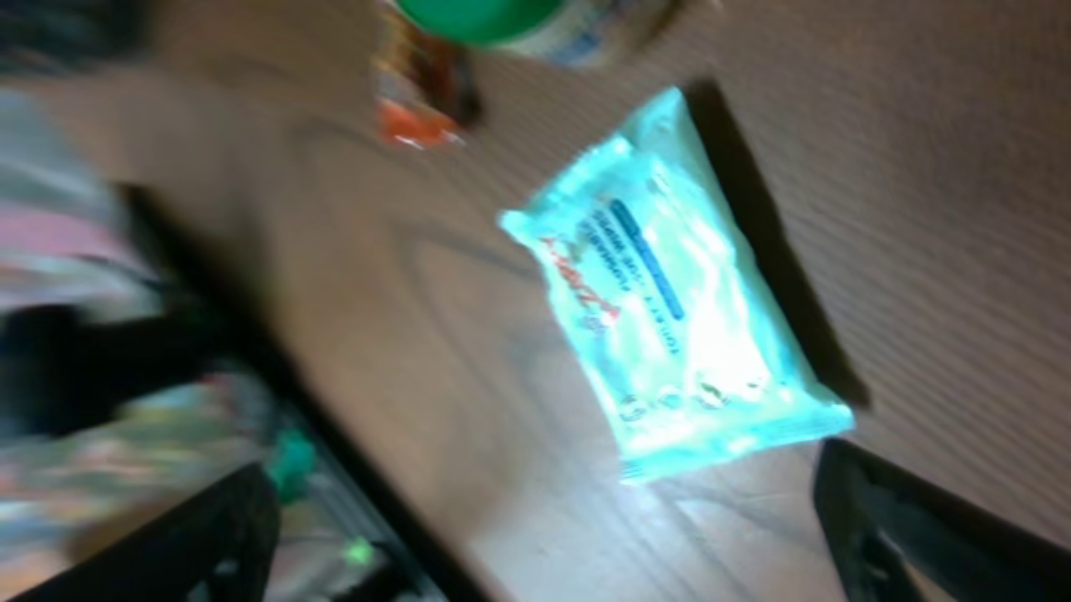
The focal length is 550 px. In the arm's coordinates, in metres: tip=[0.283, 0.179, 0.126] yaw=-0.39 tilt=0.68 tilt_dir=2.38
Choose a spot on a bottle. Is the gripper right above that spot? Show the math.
Bottle: pixel (566, 32)
Going straight down, the gripper lands at: (732, 350)
Error right in the picture ≈ -0.050 m
Error up in the picture ≈ 0.101 m
Picture right, in the arm's axes = (cos(yaw), sin(yaw)) = (cos(-0.39), sin(-0.39)) = (0.925, -0.380)
Picture up, in the arm's axes = (-sin(yaw), cos(yaw)) = (0.380, 0.925)
Move = error right · picture right + error up · picture up = -0.050 · (0.925, -0.380) + 0.101 · (0.380, 0.925) = (-0.008, 0.112) m
Target = tip + move = (0.283, 0.179) + (-0.008, 0.112) = (0.275, 0.291) m
Distance to move = √((-0.008)² + 0.112²) = 0.112 m
Lined up (within 0.02 m)? 0.112 ≥ 0.02, so no
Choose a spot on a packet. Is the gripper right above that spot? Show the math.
Packet: pixel (712, 393)
Going straight down, the gripper lands at: (732, 350)
Error right in the picture ≈ -0.006 m
Error up in the picture ≈ -0.018 m
Picture right, in the arm's axes = (cos(yaw), sin(yaw)) = (cos(-0.39), sin(-0.39)) = (0.925, -0.380)
Picture up, in the arm's axes = (-sin(yaw), cos(yaw)) = (0.380, 0.925)
Move = error right · picture right + error up · picture up = -0.006 · (0.925, -0.380) + (-0.018) · (0.380, 0.925) = (-0.012, -0.014) m
Target = tip + move = (0.283, 0.179) + (-0.012, -0.014) = (0.271, 0.165) m
Distance to move = √((-0.012)² + (-0.014)²) = 0.018 m
Lined up (within 0.02 m)? 0.018 < 0.02, so yes
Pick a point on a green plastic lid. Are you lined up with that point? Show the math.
Green plastic lid: pixel (462, 27)
Going straight down, the gripper lands at: (732, 350)
Error right in the picture ≈ -0.068 m
Error up in the picture ≈ 0.100 m
Picture right, in the arm's axes = (cos(yaw), sin(yaw)) = (cos(-0.39), sin(-0.39)) = (0.925, -0.380)
Picture up, in the arm's axes = (-sin(yaw), cos(yaw)) = (0.380, 0.925)
Move = error right · picture right + error up · picture up = -0.068 · (0.925, -0.380) + 0.100 · (0.380, 0.925) = (-0.025, 0.118) m
Target = tip + move = (0.283, 0.179) + (-0.025, 0.118) = (0.258, 0.297) m
Distance to move = √((-0.025)² + 0.118²) = 0.121 m
Lined up (within 0.02 m)? 0.121 ≥ 0.02, so no
